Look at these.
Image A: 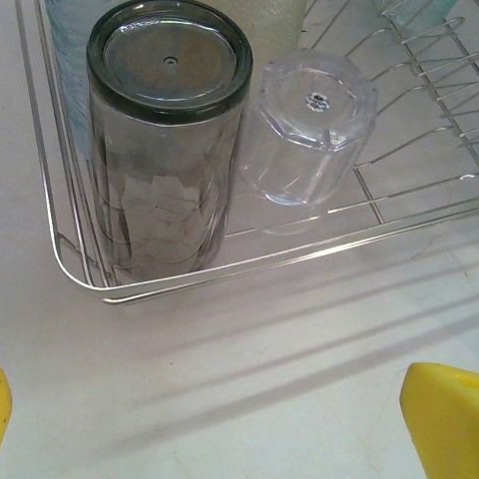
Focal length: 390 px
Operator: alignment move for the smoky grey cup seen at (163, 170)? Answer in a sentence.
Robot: Slide 1.6 cm left and 3.0 cm up.
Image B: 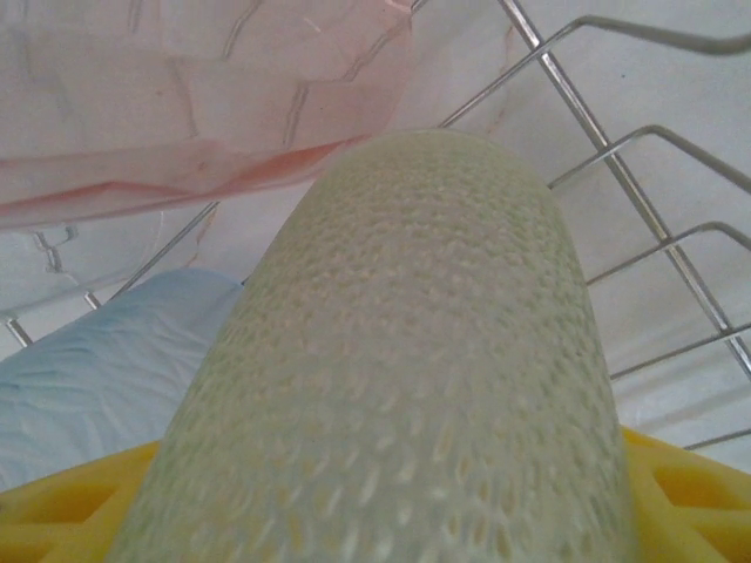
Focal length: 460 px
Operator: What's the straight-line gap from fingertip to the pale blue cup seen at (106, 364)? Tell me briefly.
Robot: approx 8.1 cm
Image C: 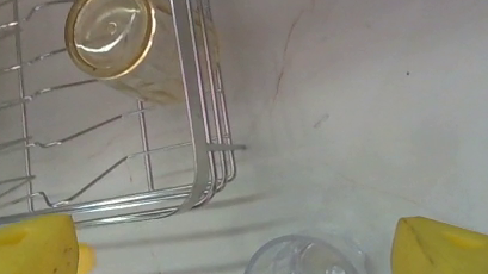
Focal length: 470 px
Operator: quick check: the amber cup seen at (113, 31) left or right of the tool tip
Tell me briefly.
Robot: Confirmed: left.
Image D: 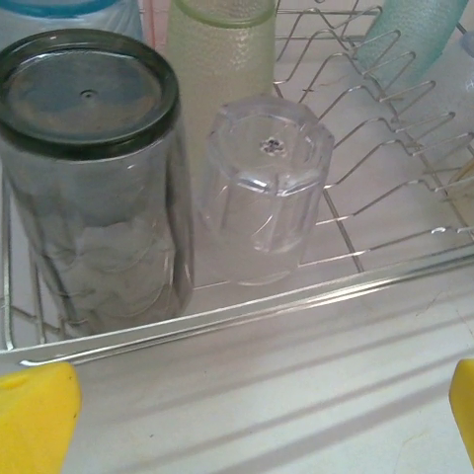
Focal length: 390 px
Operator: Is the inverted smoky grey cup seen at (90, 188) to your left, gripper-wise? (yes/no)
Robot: yes
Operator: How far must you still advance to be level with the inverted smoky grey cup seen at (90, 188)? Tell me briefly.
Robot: 4.8 cm.
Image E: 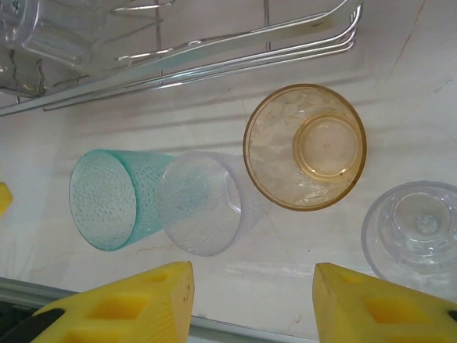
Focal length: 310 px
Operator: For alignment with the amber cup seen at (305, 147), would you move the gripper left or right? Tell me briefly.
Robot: Should be right.
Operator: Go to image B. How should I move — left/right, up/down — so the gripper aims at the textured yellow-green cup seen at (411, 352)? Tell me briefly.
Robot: Approximately 0.3 cm right and 3.7 cm up.
